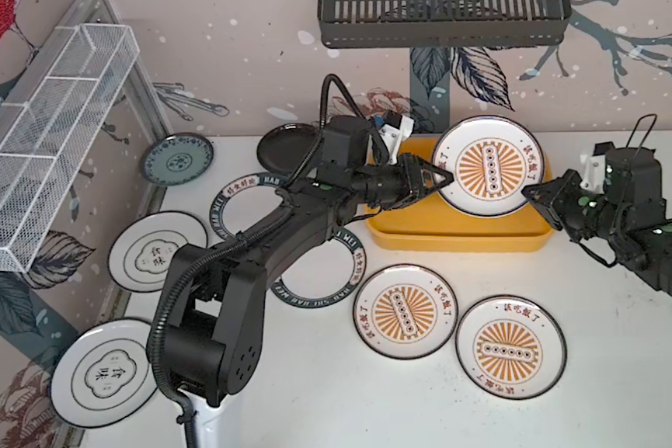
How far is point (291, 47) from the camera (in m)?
1.094
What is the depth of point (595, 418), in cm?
86.4
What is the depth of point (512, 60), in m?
1.133
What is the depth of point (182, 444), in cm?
58.3
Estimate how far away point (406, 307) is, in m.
0.967
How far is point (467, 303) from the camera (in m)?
0.963
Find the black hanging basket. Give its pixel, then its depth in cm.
(382, 10), 107.5 cm
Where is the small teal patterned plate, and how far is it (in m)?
(179, 157), 1.203 m
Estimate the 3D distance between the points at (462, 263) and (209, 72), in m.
0.627
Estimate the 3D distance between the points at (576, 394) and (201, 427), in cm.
58.4
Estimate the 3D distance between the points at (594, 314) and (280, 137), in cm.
72.4
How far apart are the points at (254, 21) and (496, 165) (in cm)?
53.5
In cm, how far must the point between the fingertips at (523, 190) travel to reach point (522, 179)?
1.9
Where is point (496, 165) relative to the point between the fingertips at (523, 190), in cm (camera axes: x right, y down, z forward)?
-3.7, -4.0, 2.7
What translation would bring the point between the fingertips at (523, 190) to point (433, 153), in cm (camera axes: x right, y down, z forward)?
-13.8, -6.0, 3.3
